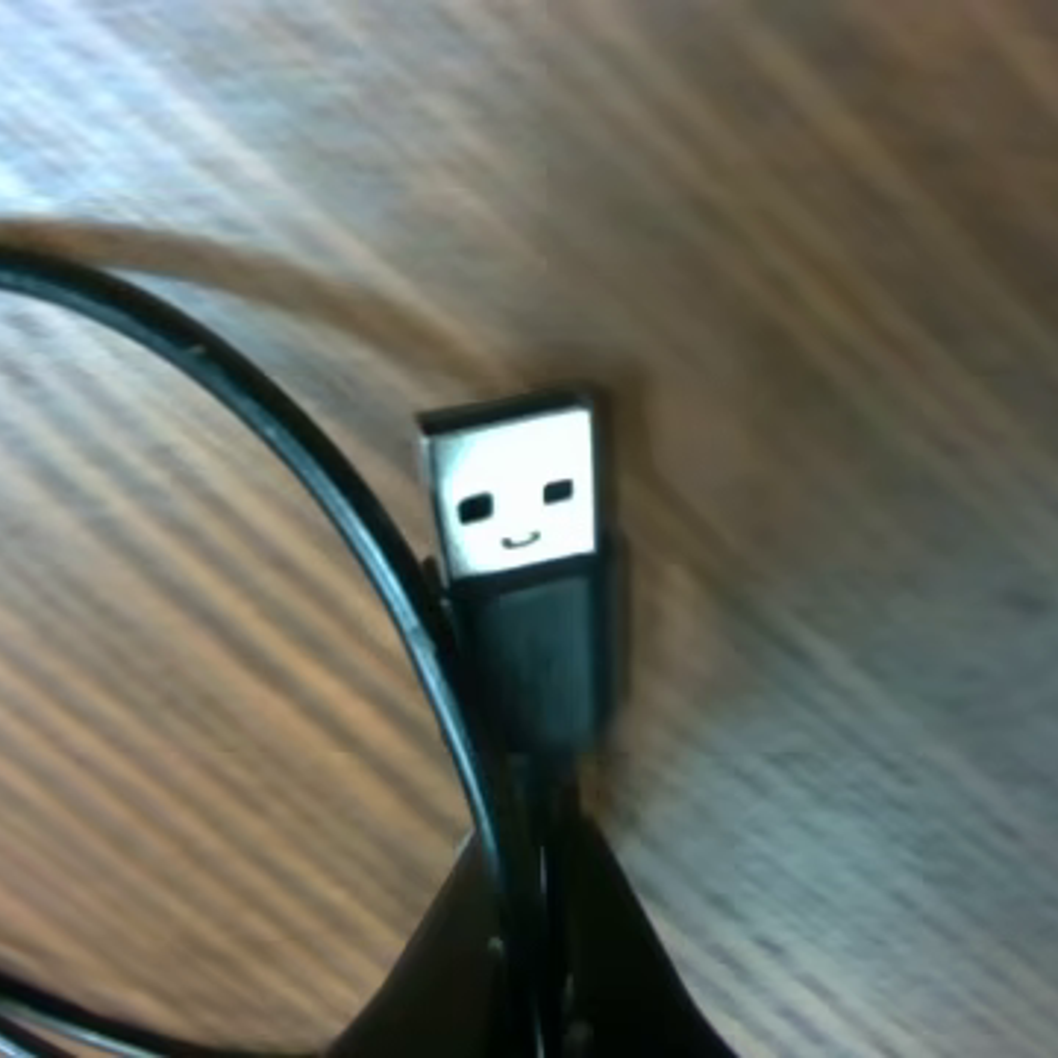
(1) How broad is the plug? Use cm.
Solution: 1.4 centimetres
